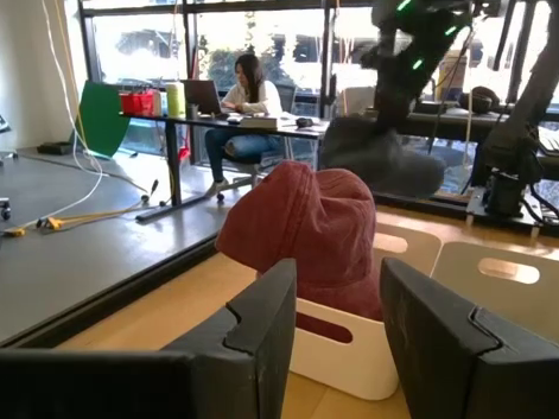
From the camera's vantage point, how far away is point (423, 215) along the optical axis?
2.491 ft

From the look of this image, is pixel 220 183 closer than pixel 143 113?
No

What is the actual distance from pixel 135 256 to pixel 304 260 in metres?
2.130

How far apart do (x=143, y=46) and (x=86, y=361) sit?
14.063 ft

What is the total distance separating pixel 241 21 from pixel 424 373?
11.949 ft

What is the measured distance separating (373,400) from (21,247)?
8.546ft

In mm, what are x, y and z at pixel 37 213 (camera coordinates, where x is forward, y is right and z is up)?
(2790, -1692, -25)

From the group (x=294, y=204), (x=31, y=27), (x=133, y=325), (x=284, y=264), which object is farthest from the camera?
(x=31, y=27)

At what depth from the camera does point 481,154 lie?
2.256 ft

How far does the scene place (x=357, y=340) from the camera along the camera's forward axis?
0.291 metres

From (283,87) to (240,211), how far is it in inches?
124.04

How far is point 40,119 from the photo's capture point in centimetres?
416.6

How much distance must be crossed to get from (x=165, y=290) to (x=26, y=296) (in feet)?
5.938

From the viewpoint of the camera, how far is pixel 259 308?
7.4cm

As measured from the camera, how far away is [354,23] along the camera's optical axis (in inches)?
113.63

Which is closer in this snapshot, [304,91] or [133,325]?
[133,325]

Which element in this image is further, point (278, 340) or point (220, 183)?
point (220, 183)

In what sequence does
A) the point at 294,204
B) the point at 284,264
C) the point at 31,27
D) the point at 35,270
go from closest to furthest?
the point at 284,264 → the point at 294,204 → the point at 35,270 → the point at 31,27

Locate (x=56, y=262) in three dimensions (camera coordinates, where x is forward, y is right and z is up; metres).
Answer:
(2.202, -1.234, -0.297)

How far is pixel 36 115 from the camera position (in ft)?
13.560

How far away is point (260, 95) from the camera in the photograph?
3010 millimetres

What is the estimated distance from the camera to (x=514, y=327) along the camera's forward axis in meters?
0.064

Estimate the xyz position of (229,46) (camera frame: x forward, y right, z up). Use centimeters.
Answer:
(342.1, -43.5, 143.5)
